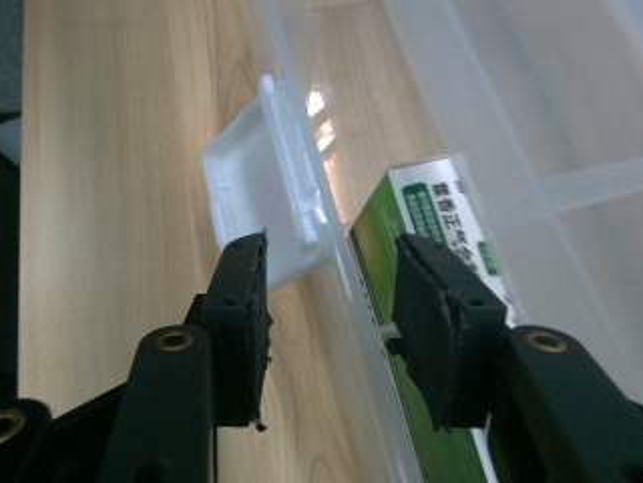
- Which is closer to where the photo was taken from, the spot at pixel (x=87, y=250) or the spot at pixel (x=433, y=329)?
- the spot at pixel (x=433, y=329)
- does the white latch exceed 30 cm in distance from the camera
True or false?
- false
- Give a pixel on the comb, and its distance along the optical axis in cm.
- I don't see the comb anywhere in the frame.
